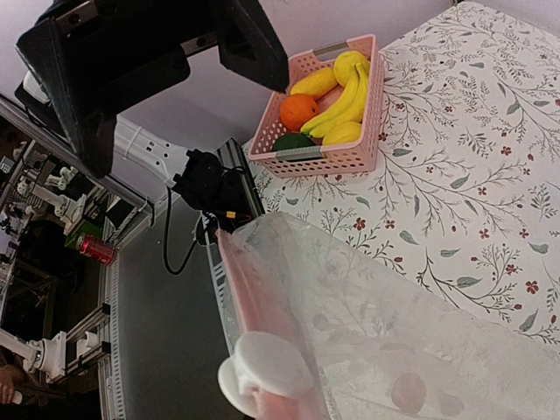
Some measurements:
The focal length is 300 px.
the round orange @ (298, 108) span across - 7.6 cm.
